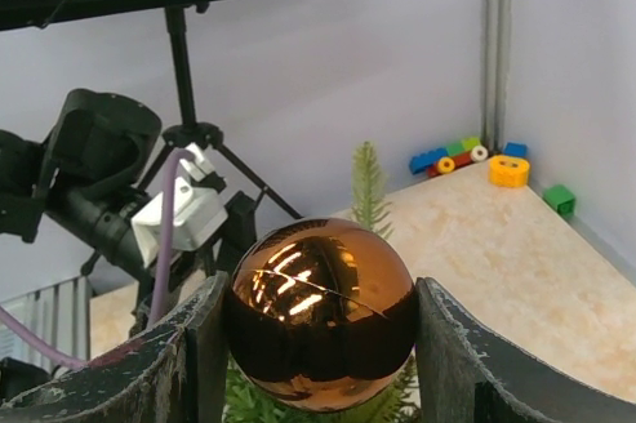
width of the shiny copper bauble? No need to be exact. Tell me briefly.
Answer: Around 2 inches across.
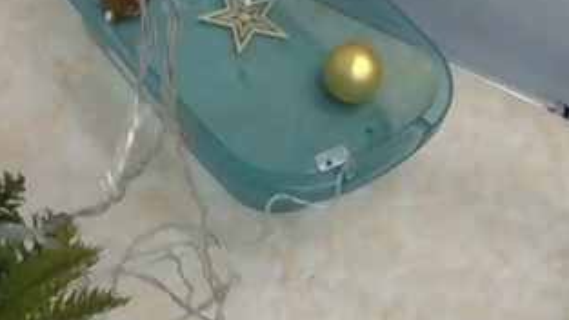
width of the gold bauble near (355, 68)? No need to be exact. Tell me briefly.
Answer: Around 2 inches across.
